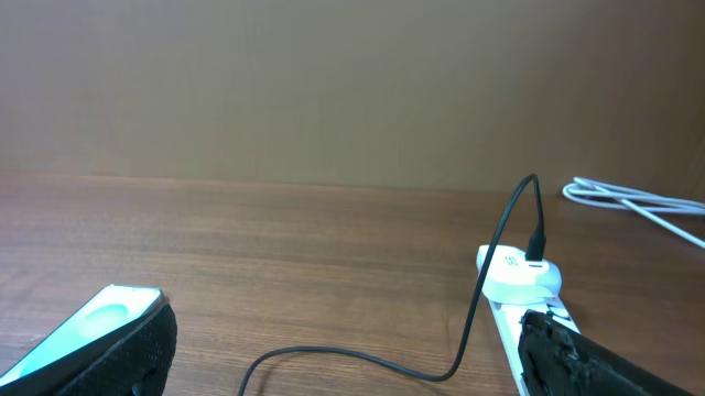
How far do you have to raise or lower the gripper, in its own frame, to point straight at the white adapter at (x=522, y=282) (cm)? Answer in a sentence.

In gripper coordinates, the vertical correction needed to align with the white adapter at (x=522, y=282) is 13.3 cm down.

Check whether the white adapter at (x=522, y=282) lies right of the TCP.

yes

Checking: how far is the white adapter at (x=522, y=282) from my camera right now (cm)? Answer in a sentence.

The image puts the white adapter at (x=522, y=282) at a depth of 32.2 cm.

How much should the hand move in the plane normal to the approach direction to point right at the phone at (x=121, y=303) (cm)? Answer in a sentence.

The in-plane displacement from the gripper axis to the phone at (x=121, y=303) amounts to 22.8 cm to the left and 17.2 cm down.

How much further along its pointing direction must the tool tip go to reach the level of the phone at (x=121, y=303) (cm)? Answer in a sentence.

The remaining forward travel before the fingers are even with the phone at (x=121, y=303) is 20.5 cm.

